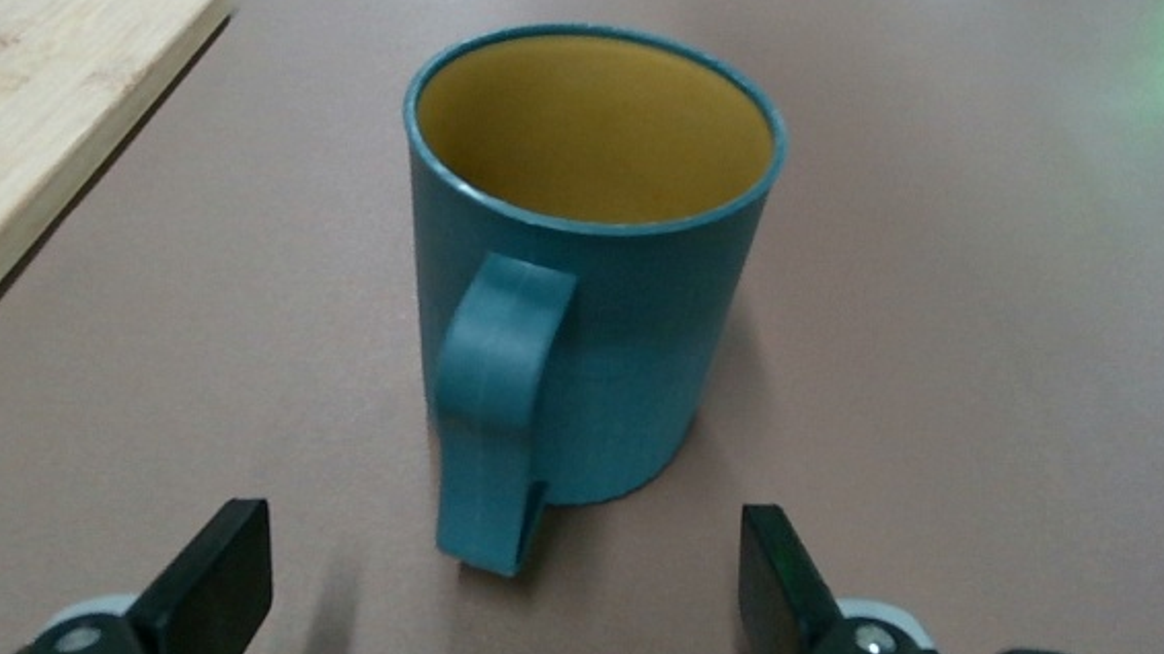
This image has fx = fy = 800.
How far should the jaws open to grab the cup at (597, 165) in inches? 2.7
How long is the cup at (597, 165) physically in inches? 4.6
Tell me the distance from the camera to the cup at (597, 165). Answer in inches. 8.4
